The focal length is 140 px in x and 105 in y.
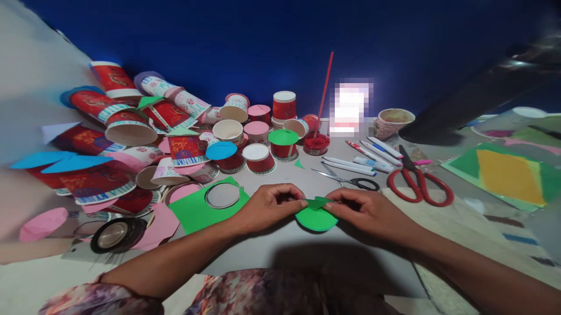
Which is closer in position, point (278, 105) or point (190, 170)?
point (190, 170)

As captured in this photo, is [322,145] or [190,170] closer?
[190,170]

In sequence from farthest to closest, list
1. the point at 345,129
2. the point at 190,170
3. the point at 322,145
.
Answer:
the point at 345,129
the point at 322,145
the point at 190,170

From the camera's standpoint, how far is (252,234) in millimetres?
253

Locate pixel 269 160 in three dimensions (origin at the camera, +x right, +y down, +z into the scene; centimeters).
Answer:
(-1.3, 0.4, 29.8)

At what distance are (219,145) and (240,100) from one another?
169 mm

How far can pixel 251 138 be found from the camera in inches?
14.46

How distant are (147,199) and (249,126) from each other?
0.306 metres

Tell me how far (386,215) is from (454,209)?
0.201 metres

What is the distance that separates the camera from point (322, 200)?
228 millimetres

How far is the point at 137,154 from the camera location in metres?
0.281

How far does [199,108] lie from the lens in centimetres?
32.4

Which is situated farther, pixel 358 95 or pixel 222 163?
pixel 358 95

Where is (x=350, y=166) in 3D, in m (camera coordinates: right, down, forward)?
(0.173, 0.024, 0.324)

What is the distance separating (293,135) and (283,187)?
15.0 centimetres

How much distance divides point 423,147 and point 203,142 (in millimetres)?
545

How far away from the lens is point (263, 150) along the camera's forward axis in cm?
28.5

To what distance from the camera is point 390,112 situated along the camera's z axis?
0.341m

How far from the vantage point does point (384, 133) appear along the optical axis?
349mm

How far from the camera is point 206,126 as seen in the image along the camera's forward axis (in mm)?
378

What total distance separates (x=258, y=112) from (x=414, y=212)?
0.429m

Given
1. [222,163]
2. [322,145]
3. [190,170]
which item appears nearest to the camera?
[190,170]

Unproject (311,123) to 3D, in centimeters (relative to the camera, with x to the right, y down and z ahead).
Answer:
(9.2, -12.0, 35.5)
